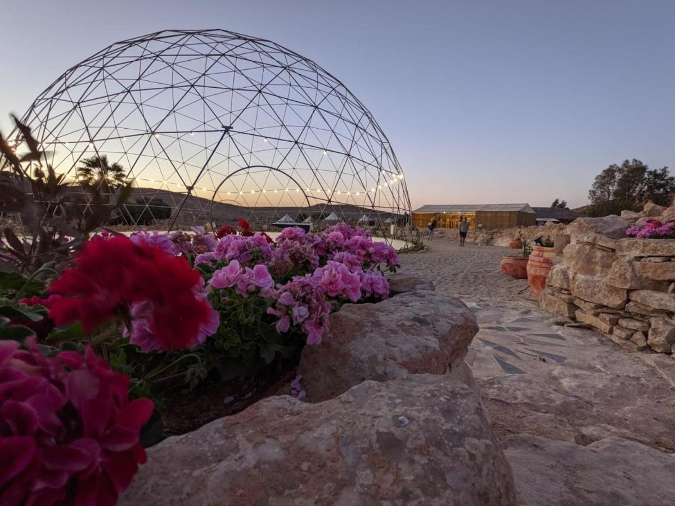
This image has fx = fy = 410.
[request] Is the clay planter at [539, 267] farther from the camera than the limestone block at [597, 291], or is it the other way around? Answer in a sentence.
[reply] The clay planter is farther.
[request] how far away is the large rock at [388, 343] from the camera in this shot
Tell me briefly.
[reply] Looks like 126 cm.
